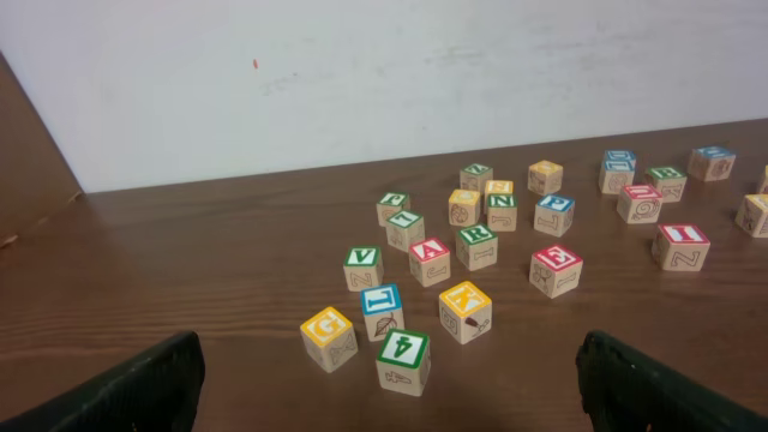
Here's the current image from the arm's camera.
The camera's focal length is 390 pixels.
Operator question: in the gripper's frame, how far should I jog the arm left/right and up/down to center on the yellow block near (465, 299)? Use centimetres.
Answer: right: 6.0 cm / down: 11.6 cm
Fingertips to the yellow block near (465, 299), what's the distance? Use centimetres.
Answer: 21.3 cm
